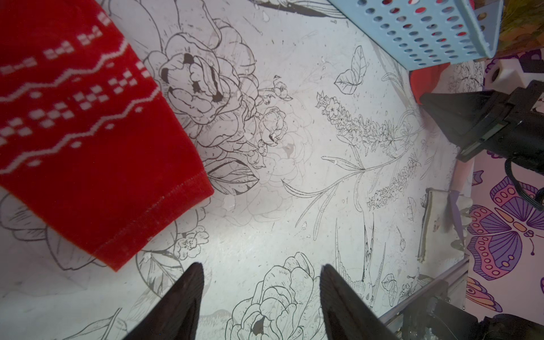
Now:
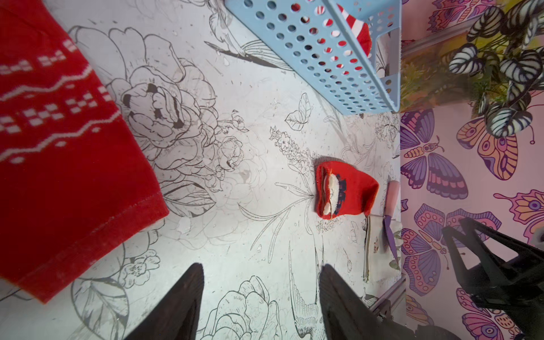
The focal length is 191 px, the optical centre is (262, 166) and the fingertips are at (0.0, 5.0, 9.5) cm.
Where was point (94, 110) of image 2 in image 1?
[135, 88]
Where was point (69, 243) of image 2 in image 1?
[128, 221]
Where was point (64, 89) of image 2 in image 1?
[105, 69]
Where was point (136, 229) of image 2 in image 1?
[185, 209]
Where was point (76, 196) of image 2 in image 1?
[129, 177]
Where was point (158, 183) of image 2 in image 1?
[202, 161]
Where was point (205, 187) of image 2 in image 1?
[248, 164]
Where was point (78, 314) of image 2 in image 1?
[144, 280]
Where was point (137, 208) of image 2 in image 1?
[184, 187]
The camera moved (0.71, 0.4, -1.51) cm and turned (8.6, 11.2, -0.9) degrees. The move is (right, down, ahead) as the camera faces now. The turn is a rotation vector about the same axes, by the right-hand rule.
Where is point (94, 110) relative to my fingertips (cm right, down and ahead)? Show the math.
Match in image 1: (135, 88)
Lens distortion: small, but non-square pixels can throw off triangulation
Estimated depth ≈ 11.2 cm
Right of the camera ≈ -9.9 cm
Down from the camera ≈ -3.1 cm
From the fingertips = (right, down, depth) - fingertips = (-9.9, -3.1, 11.2) - (0.0, 5.0, 9.5) = (-9.9, -8.1, 1.7) cm
Would the fingertips close on that exact spot? no
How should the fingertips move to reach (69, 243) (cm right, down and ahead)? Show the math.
Match in image 1: (128, 221)
Lens distortion: small
Corrected for the turn = (128, 221) rotated by (-8.6, -11.2, 0.9) degrees = (49, 265)
Shift in y = 265 - 243 = 22 px
Pixels from centre = 265 - 166 = 99 px
Depth = (focal length · move down - pixels from centre · move ahead) / shift = (191 · 0.4 - 99 · (-1.51)) / 22 = (76.4 - (-149.49)) / 22 = 225.89 / 22 = 10.3 cm
Right of the camera ≈ -10.5 cm
Down from the camera ≈ 3.9 cm
From the fingertips = (right, down, depth) - fingertips = (-10.5, 3.9, 10.3) - (0.0, 5.0, 9.5) = (-10.5, -1.1, 0.8) cm
Would the fingertips close on that exact spot? no
